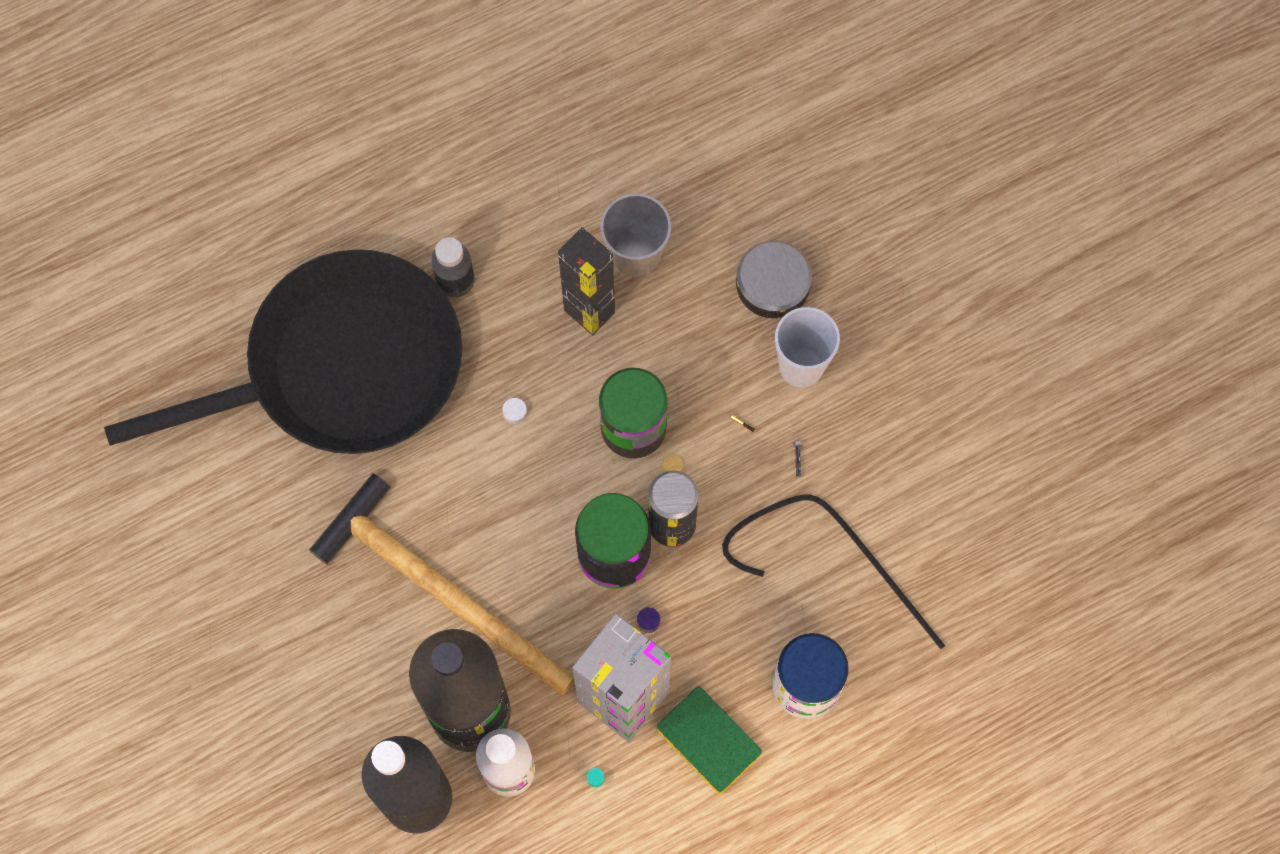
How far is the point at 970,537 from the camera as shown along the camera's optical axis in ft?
8.534

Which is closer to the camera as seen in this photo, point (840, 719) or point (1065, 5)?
point (840, 719)

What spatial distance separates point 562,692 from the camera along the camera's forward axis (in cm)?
253.3

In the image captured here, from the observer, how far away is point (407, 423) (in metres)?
2.636

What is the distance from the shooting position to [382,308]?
8.773 ft

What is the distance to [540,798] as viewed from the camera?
2521mm

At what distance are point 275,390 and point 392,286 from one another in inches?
7.03

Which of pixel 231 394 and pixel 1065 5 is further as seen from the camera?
pixel 1065 5

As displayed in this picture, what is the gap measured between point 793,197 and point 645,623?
0.533 metres

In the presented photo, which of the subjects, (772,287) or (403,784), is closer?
(403,784)

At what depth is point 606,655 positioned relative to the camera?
2.347 metres

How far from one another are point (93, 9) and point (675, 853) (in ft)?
3.951

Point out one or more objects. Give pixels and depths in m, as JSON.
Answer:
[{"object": "bottle", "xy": [407, 784], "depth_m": 2.300}]

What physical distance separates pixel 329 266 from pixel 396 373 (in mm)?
143

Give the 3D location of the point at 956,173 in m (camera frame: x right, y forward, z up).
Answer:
(0.367, 2.723, 0.294)

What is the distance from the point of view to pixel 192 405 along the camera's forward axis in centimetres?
258.6

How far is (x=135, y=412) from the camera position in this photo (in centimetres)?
264.4

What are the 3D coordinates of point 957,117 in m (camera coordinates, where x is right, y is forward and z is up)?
(0.371, 2.743, 0.361)
